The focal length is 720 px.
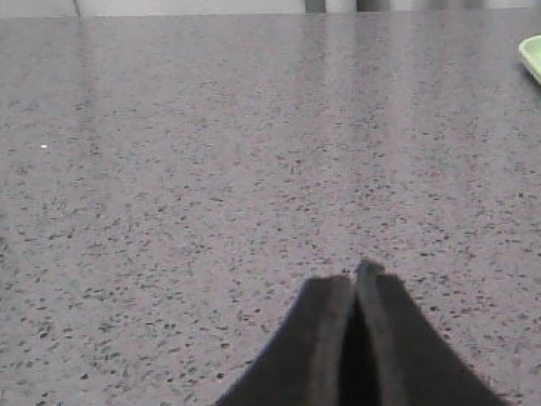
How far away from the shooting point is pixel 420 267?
0.880 feet

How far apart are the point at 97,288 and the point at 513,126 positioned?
8.97 inches

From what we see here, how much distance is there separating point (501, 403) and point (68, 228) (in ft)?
0.854

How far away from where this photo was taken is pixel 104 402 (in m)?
0.223

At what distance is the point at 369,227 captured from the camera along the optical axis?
0.296m

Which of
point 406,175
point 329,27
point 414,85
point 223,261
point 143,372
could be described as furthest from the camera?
point 329,27

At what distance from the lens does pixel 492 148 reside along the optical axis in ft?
1.160

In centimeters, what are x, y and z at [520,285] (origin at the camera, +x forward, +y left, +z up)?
(25.3, -8.9, -2.9)

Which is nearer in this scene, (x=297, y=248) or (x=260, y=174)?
(x=297, y=248)

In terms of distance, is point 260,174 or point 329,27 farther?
point 329,27

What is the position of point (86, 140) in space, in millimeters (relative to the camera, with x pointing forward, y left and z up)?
(398, 97, 34)

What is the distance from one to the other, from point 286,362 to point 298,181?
9.80 inches

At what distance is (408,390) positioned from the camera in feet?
0.267

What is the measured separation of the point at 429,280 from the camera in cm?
26.0

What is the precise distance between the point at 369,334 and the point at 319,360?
0.012m

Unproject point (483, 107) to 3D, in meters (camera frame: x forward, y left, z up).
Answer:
(0.404, -0.122, 0.054)

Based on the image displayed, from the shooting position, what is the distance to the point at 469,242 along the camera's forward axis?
28.1 centimetres

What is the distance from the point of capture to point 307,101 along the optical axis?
0.432 m

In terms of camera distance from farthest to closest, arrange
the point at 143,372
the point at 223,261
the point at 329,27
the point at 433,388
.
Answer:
the point at 329,27
the point at 223,261
the point at 143,372
the point at 433,388

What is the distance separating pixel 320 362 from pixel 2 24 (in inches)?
24.12

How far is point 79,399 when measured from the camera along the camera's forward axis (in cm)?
22.5

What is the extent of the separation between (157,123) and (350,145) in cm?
11.3

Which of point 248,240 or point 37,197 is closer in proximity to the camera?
point 248,240
